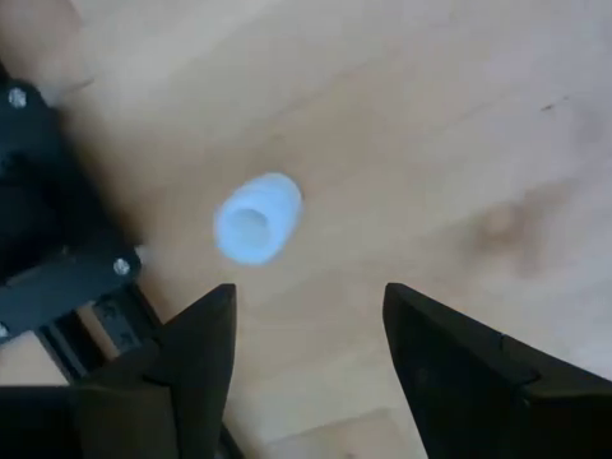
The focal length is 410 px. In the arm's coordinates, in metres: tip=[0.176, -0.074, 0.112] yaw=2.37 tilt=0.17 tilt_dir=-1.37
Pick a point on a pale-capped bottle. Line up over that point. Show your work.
Pale-capped bottle: at (259, 218)
Spot straight below the gripper: (320, 211)
Error right in the picture ≈ -0.025 m
Error up in the picture ≈ 0.007 m
Picture right, in the arm's axes = (cos(yaw), sin(yaw)) = (cos(2.37), sin(2.37)) = (-0.717, 0.697)
Picture up, in the arm's axes = (-sin(yaw), cos(yaw)) = (-0.697, -0.717)
Move = error right × picture right + error up × picture up = -0.025 × (-0.717, 0.697) + 0.007 × (-0.697, -0.717) = (0.013, -0.022) m
Goal = tip + move = (0.176, -0.074) + (0.013, -0.022) = (0.189, -0.096) m
Distance to move = √(0.013² + (-0.022)²) = 0.026 m
Lined up already (within 0.02 m)? 0.026 ≥ 0.02, so no
